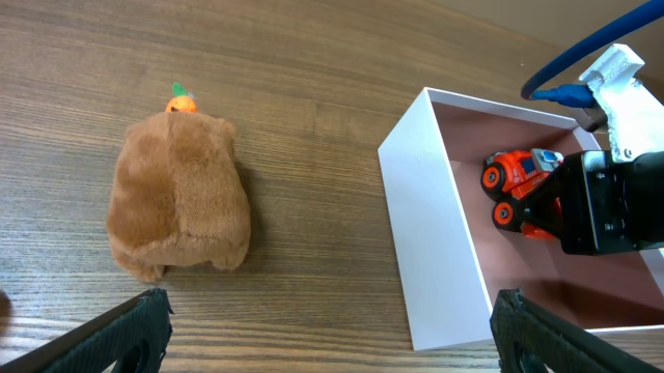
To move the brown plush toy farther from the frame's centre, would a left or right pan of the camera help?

Right.

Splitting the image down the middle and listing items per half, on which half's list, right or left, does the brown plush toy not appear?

Right.

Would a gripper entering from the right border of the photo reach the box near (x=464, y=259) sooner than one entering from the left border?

Yes.

